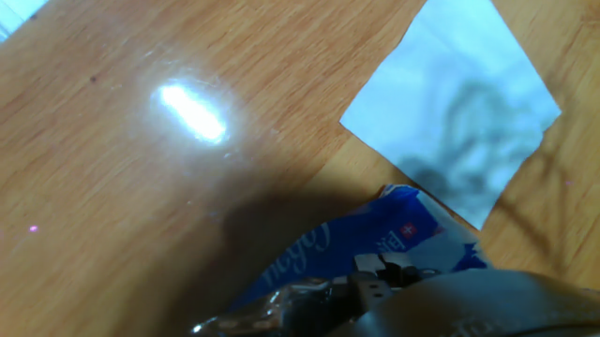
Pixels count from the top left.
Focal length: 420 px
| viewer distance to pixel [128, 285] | 23 centimeters |
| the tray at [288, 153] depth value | not in frame |
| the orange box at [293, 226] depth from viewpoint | no orange box visible |
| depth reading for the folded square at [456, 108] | 27 centimeters |
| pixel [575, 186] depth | 29 centimeters |
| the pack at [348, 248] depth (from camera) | 23 centimeters |
